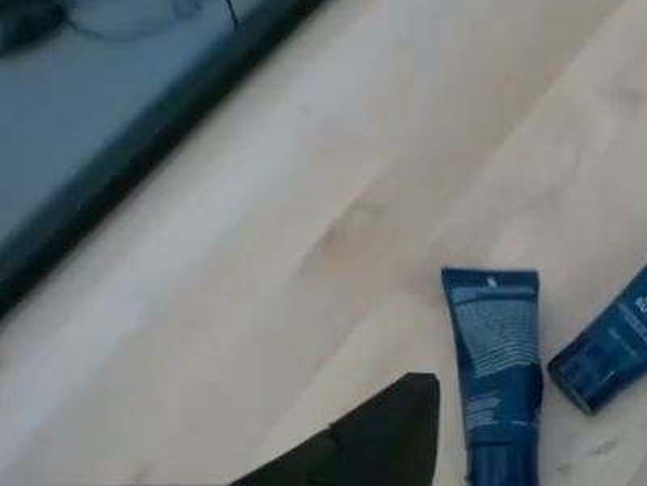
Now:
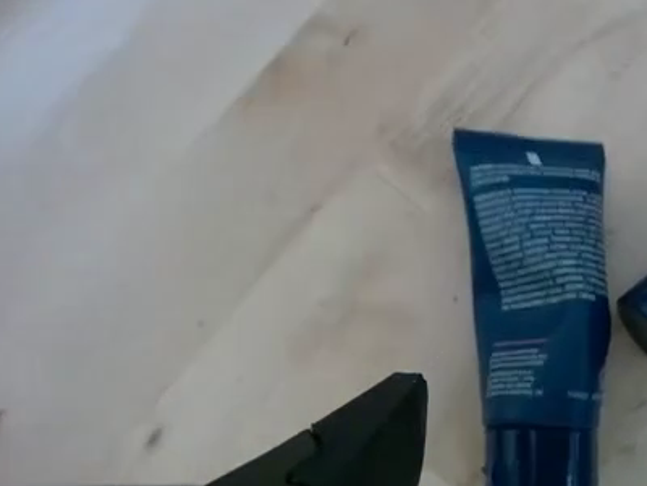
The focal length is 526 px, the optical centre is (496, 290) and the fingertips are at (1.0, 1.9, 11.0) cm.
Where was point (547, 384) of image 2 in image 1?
[501, 417]
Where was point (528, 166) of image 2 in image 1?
[488, 287]
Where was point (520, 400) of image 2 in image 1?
[486, 428]
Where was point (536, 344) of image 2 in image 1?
[494, 394]
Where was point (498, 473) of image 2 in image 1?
[476, 476]
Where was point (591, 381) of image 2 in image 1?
[529, 414]
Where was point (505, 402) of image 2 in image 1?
[477, 430]
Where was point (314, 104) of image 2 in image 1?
[355, 257]
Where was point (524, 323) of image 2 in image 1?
[488, 382]
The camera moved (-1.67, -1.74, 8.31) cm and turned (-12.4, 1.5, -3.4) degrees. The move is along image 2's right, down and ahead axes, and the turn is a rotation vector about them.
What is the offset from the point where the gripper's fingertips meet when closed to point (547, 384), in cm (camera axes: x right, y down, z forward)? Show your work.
In image 1: (501, 417)
Lens distortion: small
Corrected for the turn = (501, 417) rotated by (12.4, -1.5, 3.4) degrees = (483, 301)
Parallax in y = 301 − 384 = -83 px
Pixels from centre = 301 − 290 = 11 px
Depth = (focal length × move down − pixels from centre × move ahead) / parallax = (526 × (-1.74) − 11 × 8.31) / (-83) = (-915.24 − 91.41) / (-83) = -1006.65 / (-83) = 12.1 cm
Right of the camera = (x − centre x) × depth / focal length = (547 − 496) × 12.1 / 526 = 1.2 cm
Down from the camera = (y − centre y) × depth / focal length = (384 − 290) × 12.1 / 526 = 2.2 cm
Offset = (right, down, depth) − fingertips = (1.2, 2.2, 12.1) − (1.0, 1.9, 11.0) = (0.2, 0.3, 1.1) cm
Between the fingers? maybe
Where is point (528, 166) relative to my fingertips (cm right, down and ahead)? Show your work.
In image 1: (488, 287)
Lens distortion: small
Corrected for the turn = (488, 287) rotated by (12.4, -1.5, 3.4) degrees = (477, 170)
Parallax in x = 477 − 528 = -51 px
Pixels from centre = 477 − 496 = -19 px
Depth = (focal length × move right − pixels from centre × move ahead) / parallax = (526 × (-1.67) − (-19) × 8.31) / (-51) = (-878.42 − (-157.89)) / (-51) = -720.53 / (-51) = 14.1 cm
Right of the camera = (x − centre x) × depth / focal length = (528 − 496) × 14.1 / 526 = 0.9 cm
Down from the camera = (y − centre y) × depth / focal length = (166 − 290) × 14.1 / 526 = -3.3 cm
Offset = (right, down, depth) − fingertips = (0.9, -3.3, 14.1) − (1.0, 1.9, 11.0) = (-0.1, -5.2, 3.1) cm
Between the fingers? no
